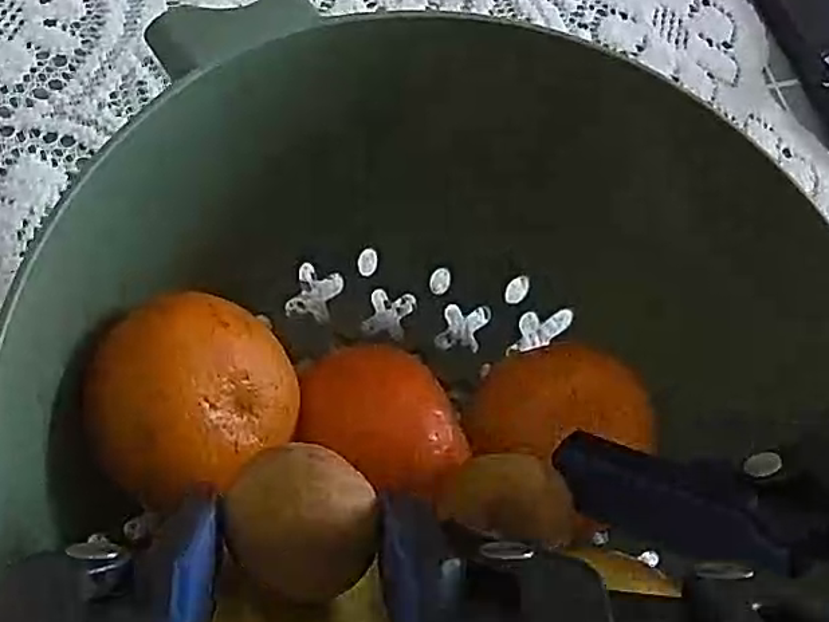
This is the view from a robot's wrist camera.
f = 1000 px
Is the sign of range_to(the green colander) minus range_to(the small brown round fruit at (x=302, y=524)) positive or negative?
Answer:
Positive.
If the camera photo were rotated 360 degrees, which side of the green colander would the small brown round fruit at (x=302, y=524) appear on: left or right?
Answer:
Left.
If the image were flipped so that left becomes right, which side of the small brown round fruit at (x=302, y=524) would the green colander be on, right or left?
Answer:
Left.
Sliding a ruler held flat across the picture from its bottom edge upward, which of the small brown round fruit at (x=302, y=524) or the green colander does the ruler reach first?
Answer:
The small brown round fruit.
